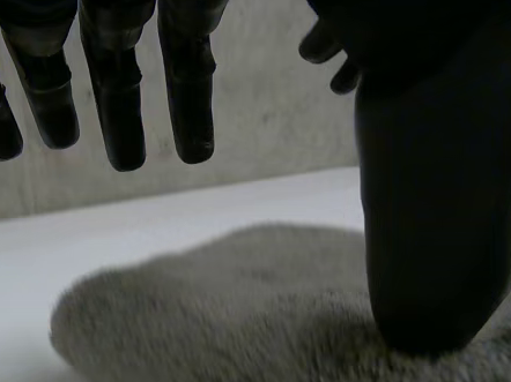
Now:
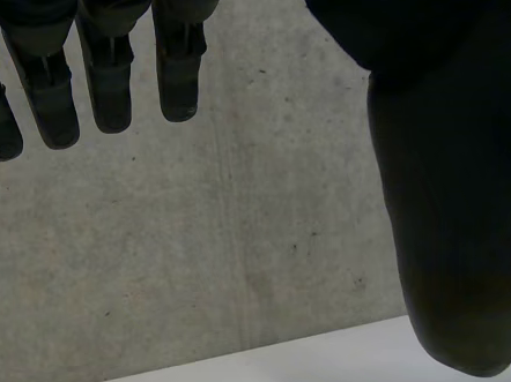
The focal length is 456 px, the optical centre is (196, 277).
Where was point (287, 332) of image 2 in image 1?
[79, 196]
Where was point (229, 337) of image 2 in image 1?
[5, 197]
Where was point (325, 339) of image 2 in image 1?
[122, 204]
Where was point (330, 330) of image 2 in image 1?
[130, 197]
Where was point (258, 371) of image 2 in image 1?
[33, 231]
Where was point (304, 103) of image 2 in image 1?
out of view
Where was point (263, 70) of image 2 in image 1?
out of view
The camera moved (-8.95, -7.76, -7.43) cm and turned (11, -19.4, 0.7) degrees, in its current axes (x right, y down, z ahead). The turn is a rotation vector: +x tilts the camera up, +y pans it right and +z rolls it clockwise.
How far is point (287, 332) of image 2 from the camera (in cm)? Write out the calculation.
In image 1: (79, 196)
Lens distortion: small
Corrected for the turn = (79, 196) rotated by (-11, 19.4, -0.7) degrees = (237, 287)
Disparity in x = 237 - 287 = -50 px
Pixels from centre = 237 - 196 = 41 px
Depth = (focal length · move right - pixels from centre · move ahead) / disparity = (456 · (-8.95) - 41 · (-7.43)) / (-50) = (-4081.2 - (-304.63)) / (-50) = -3776.57 / (-50) = 75.5 cm
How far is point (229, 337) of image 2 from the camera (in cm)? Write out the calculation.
In image 1: (5, 197)
Lens distortion: small
Corrected for the turn = (5, 197) rotated by (-11, 19.4, -0.7) degrees = (171, 290)
Disparity in x = 171 - 229 = -58 px
Pixels from centre = 171 - 196 = -25 px
Depth = (focal length · move right - pixels from centre · move ahead) / disparity = (456 · (-8.95) - (-25) · (-7.43)) / (-58) = (-4081.2 - 185.75) / (-58) = -4266.95 / (-58) = 73.6 cm
